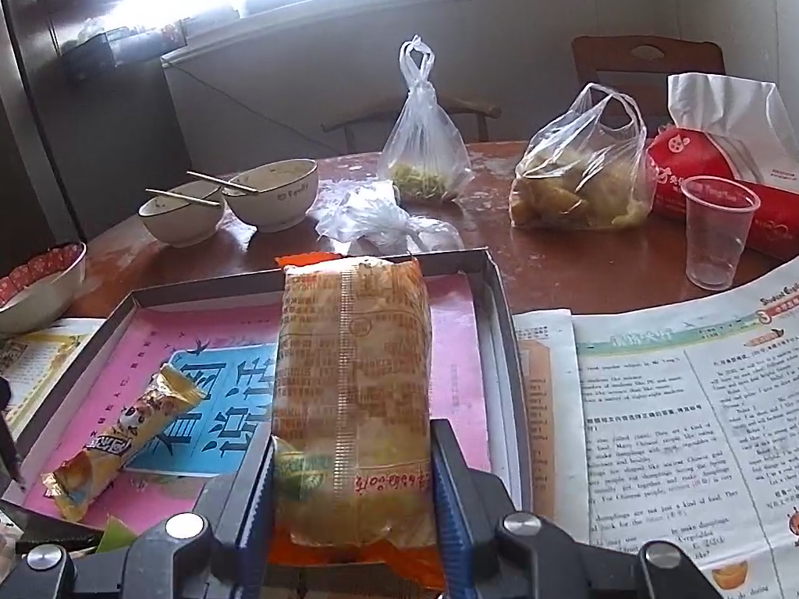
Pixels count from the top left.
- If a reach ended at the long orange-trimmed cracker pack instead of the yellow snack, which way must the arm go to fix it, left or right?
[A] left [B] right
- A
- Dragging both straight at the camera, does the yellow snack reach it before the long orange-trimmed cracker pack?
[A] no [B] yes
- A
- If the robot was trying to centre the yellow snack, did its aim overshoot to the left?
[A] yes [B] no
- B
- In the OpenGL convention, where the camera looks down the negative z axis, which object has the more negative z value, the long orange-trimmed cracker pack or the yellow snack?
[A] the yellow snack [B] the long orange-trimmed cracker pack
- A
